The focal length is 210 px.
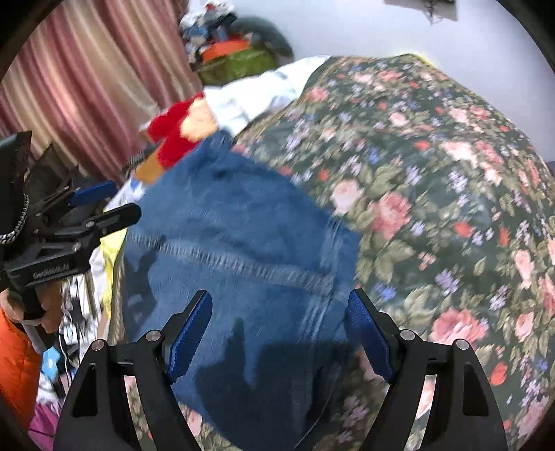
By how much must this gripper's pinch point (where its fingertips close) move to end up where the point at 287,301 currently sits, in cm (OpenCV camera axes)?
(0.4, 1.3, 2.3)

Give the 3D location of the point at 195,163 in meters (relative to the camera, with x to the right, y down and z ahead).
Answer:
(-0.104, -0.087, 0.240)

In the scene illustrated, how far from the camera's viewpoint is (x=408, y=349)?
0.06 metres

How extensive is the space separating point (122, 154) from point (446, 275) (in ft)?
5.86

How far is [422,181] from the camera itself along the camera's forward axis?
210 millimetres

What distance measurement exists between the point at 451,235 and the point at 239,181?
0.23m

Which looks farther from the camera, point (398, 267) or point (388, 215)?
point (388, 215)

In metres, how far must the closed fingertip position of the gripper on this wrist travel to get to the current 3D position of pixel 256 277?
0.05

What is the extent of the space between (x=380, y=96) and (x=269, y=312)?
1.621ft

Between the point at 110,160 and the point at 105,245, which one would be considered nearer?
the point at 105,245

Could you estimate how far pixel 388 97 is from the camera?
36.6cm

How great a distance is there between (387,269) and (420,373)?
0.582ft

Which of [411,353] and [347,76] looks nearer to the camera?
[411,353]

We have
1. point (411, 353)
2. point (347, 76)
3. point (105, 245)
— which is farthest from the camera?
point (347, 76)

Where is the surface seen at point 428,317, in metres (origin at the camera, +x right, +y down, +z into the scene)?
(0.148, 0.083, 0.163)

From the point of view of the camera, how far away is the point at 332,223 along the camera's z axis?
207 millimetres

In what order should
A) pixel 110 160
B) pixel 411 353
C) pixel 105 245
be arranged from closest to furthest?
pixel 411 353 → pixel 105 245 → pixel 110 160

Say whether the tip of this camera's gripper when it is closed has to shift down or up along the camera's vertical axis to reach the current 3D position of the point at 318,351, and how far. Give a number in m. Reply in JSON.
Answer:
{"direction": "down", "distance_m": 0.043}

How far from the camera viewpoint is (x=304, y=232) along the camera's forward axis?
0.18 m

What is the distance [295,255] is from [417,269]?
0.14 meters

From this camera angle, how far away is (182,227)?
194 millimetres

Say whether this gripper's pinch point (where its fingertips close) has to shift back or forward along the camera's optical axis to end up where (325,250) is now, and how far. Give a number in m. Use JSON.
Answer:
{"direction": "forward", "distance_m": 0.043}

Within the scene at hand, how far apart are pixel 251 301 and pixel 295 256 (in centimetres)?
5.1

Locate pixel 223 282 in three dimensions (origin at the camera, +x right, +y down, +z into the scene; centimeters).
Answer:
(-4.9, 4.1, 17.7)

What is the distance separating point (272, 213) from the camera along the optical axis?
193 millimetres

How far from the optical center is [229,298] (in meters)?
0.17

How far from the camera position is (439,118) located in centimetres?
32.7
